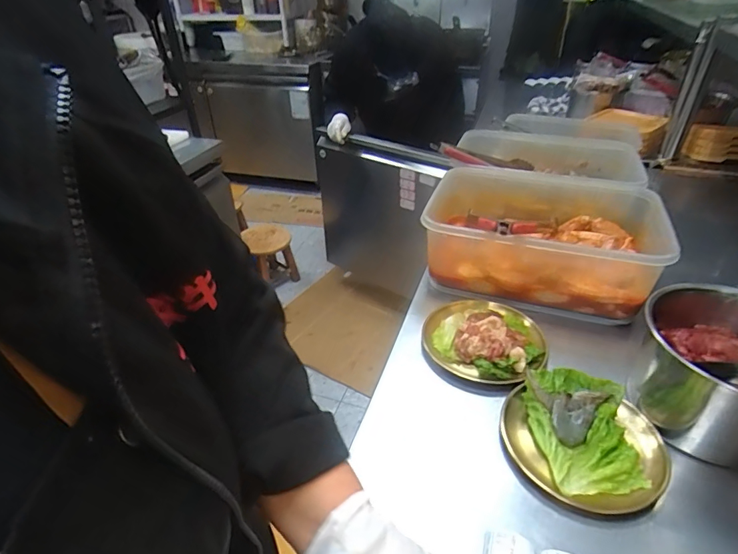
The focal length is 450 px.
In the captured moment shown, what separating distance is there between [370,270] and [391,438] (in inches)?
49.71

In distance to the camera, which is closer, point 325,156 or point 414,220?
point 414,220

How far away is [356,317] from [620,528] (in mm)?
1393

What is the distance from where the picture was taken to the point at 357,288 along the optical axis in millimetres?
2034

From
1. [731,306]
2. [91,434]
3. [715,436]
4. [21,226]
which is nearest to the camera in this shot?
[21,226]

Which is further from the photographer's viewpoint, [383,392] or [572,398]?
[383,392]

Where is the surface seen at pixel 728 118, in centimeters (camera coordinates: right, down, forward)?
(95.9, -42.2, 118.6)

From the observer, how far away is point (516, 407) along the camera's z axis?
54.2 centimetres

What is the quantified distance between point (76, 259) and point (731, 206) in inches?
53.44

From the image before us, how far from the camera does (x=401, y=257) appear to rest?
1.703 m

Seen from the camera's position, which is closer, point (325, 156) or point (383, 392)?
point (383, 392)

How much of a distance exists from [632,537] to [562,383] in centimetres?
17.1

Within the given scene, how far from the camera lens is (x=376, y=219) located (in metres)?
1.702

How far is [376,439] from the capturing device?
0.636 m

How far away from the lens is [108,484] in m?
0.161

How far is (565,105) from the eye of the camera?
135.8 centimetres

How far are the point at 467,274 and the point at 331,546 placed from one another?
0.473 m

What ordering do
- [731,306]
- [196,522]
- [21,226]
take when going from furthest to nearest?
1. [731,306]
2. [196,522]
3. [21,226]

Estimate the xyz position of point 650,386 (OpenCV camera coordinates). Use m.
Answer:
(0.332, 0.129, 0.524)

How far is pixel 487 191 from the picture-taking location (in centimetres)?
82.0

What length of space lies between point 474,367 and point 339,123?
1.214m

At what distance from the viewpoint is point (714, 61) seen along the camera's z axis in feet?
3.219

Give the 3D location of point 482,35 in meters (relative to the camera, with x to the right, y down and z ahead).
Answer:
(0.552, -1.181, 2.173)
